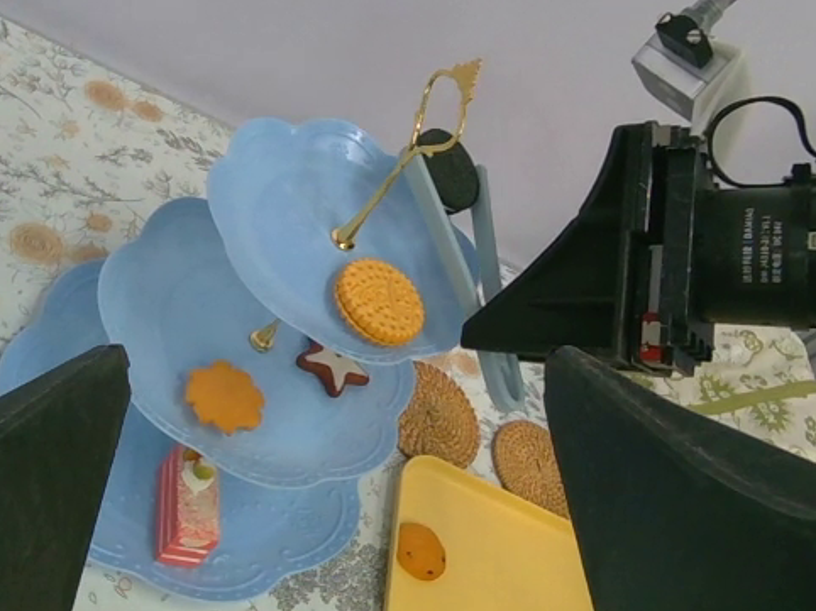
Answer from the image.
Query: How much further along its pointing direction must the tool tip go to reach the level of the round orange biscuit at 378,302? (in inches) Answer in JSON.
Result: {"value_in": 5.2}
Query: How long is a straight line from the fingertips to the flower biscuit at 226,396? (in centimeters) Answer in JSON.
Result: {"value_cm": 25.2}
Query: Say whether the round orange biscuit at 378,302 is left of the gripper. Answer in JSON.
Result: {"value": false}
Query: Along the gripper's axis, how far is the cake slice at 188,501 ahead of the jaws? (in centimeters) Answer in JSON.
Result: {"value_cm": 8.7}
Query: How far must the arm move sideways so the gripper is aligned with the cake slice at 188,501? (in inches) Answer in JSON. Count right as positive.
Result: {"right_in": -3.6}
